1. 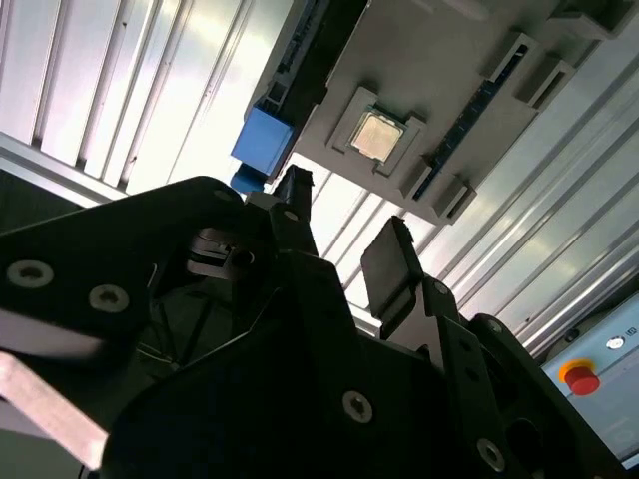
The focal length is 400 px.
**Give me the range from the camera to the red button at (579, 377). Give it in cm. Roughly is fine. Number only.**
40

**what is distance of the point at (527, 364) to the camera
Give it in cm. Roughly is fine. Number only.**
10

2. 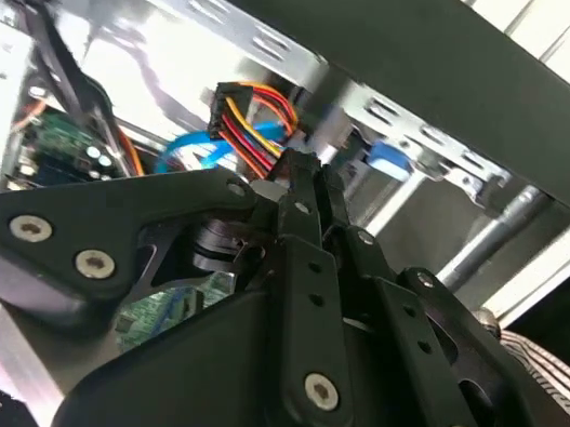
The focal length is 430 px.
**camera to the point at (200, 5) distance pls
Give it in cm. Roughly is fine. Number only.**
13

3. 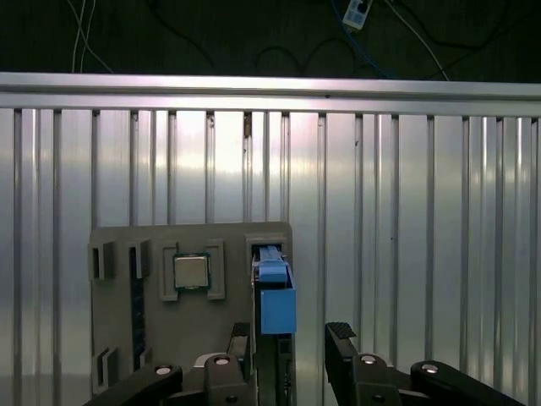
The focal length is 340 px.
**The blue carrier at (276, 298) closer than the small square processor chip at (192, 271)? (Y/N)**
Y.

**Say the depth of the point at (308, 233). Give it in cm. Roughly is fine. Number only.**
36

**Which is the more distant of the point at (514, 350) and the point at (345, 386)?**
point at (514, 350)

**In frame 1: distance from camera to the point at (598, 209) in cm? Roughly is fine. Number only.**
37

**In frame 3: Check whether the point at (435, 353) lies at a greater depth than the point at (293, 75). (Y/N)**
N.

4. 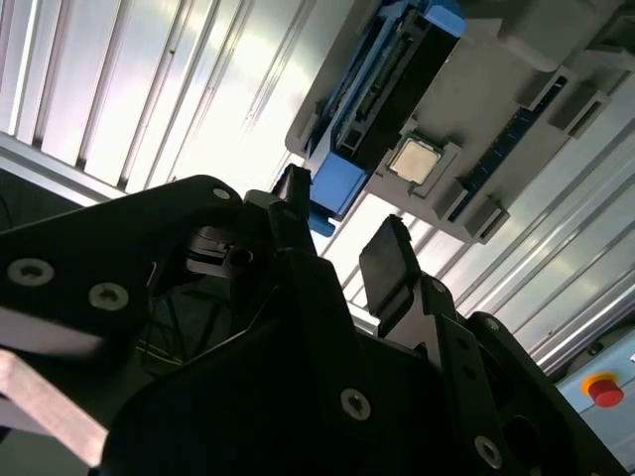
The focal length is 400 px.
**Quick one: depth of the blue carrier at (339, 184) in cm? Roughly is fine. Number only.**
19

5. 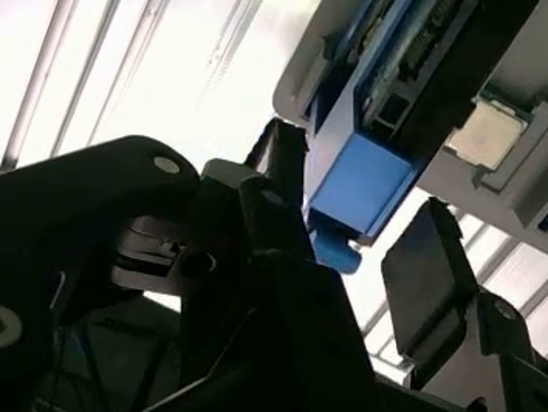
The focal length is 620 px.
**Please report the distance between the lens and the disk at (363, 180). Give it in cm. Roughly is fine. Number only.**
18

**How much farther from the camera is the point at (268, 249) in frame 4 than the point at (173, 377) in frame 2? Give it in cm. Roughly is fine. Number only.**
4

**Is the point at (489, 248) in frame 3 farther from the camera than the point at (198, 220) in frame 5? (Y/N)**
Y.

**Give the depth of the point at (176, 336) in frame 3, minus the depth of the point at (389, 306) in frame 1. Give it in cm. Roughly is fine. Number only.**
22

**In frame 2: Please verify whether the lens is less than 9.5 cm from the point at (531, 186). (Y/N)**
N.

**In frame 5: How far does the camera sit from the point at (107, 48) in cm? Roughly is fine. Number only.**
33

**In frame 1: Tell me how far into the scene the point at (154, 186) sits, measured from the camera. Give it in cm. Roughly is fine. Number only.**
37

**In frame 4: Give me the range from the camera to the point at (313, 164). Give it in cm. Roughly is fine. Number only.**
22

